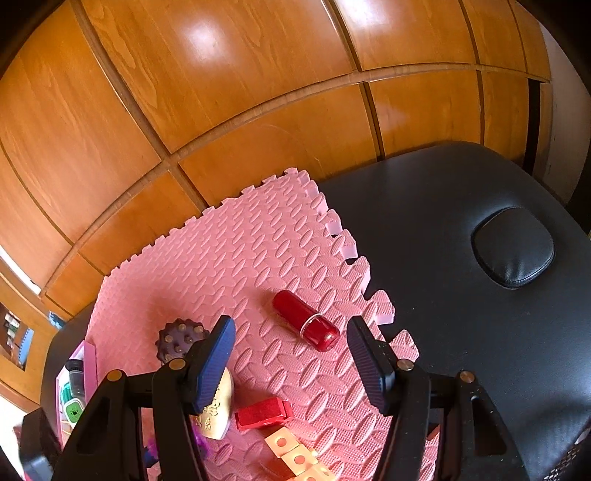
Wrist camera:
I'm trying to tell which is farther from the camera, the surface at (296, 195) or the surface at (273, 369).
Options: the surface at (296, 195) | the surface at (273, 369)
the surface at (296, 195)
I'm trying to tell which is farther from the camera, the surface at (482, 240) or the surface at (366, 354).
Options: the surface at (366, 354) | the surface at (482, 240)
the surface at (482, 240)
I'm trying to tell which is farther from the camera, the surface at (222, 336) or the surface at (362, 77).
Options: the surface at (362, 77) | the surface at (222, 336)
the surface at (362, 77)
